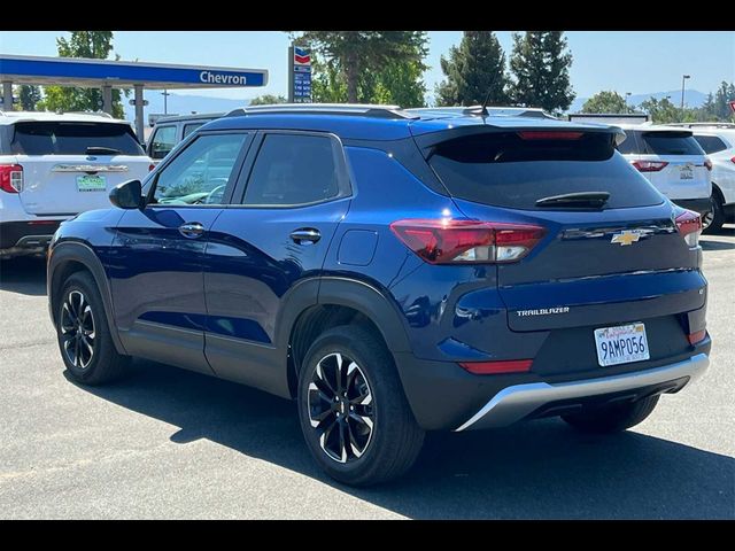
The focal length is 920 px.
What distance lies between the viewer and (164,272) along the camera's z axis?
5469 millimetres

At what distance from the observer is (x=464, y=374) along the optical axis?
154 inches

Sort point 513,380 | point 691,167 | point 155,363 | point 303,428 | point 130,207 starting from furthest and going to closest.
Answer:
point 691,167 → point 155,363 → point 130,207 → point 303,428 → point 513,380

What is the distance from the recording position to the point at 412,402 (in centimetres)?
405

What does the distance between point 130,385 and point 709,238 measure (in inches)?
486

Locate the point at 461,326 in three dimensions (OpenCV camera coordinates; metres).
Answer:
(0.40, 0.22, 3.90)

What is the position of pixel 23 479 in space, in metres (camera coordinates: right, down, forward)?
(-1.69, 1.00, 4.53)

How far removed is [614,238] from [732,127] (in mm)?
15407

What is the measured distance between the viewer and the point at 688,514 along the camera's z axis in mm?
4117

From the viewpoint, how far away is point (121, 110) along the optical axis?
4106cm

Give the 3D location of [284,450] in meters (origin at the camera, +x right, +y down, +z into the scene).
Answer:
(-0.45, 0.95, 4.97)

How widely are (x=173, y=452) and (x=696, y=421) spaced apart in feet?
9.98

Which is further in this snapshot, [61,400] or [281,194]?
[61,400]

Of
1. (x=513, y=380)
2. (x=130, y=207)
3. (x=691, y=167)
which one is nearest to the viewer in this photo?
(x=513, y=380)

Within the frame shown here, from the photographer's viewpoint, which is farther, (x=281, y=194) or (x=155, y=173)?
(x=155, y=173)

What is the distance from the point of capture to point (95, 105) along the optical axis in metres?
43.3

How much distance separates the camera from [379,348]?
4.21 metres

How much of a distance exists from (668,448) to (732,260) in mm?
8873

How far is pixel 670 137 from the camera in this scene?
14727 mm

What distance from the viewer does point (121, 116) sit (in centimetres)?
4050

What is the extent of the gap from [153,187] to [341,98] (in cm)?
6027

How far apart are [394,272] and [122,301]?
2.45 meters

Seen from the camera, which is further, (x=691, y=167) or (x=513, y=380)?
(x=691, y=167)
